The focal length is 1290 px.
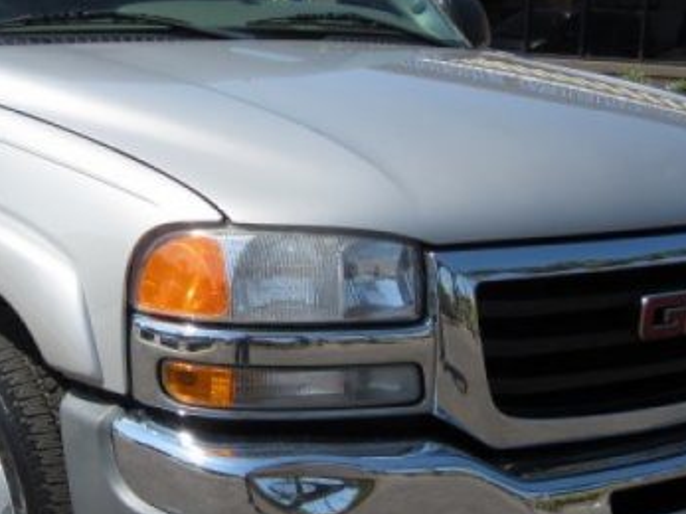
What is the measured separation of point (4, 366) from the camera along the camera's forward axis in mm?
2432

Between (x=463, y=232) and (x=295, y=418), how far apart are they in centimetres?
43

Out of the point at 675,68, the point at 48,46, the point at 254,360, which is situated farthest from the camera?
the point at 675,68

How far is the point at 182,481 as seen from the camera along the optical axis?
2.09 m

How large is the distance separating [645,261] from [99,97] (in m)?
1.10

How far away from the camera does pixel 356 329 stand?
84.2 inches

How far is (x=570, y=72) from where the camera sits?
11.9 ft

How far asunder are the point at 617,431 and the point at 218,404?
77 centimetres

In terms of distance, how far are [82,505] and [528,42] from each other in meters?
18.4

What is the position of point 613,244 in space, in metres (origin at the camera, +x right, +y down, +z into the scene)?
(0.48, -0.02, 2.37)

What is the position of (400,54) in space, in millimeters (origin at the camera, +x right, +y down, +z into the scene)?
(148, -535, 3436)

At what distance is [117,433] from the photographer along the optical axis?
2.16 meters

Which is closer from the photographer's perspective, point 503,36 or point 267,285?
point 267,285

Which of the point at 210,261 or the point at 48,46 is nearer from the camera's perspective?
the point at 210,261

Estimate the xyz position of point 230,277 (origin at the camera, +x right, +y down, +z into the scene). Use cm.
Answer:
(-19, 3, 211)

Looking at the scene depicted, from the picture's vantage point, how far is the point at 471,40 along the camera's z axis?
14.1 feet

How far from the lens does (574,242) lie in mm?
2332

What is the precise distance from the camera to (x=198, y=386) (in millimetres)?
2119

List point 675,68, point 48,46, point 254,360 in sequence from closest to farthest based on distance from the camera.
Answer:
1. point 254,360
2. point 48,46
3. point 675,68

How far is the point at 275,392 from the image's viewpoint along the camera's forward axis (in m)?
2.13

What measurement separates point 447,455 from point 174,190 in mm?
640

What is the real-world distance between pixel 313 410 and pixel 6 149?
0.86 meters

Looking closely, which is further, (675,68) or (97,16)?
(675,68)
